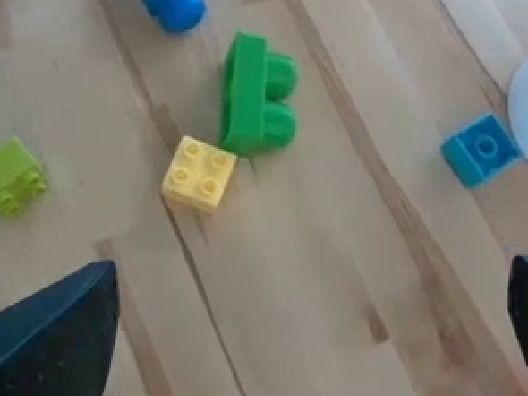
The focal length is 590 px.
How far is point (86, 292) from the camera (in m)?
0.090
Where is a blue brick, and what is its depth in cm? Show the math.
Location: (480, 151)
Edges: (452, 169), (506, 133)
Apparent span = √((506 - 452)² + (169 - 133)²) = 65 px
Physical span ≈ 3.8 cm
Depth = focal length · physical span / apparent span = 590 · 3.8 / 65 = 34.5 cm
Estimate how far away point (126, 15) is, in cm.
36.1
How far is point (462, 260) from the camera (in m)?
0.347
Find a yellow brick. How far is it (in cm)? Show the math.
Location: (201, 167)
Edges: (187, 204), (209, 145)
Apparent span = √((209 - 187)² + (204 - 145)²) = 63 px
Physical span ≈ 3.4 cm
Depth = focal length · physical span / apparent span = 590 · 3.4 / 63 = 31.8 cm
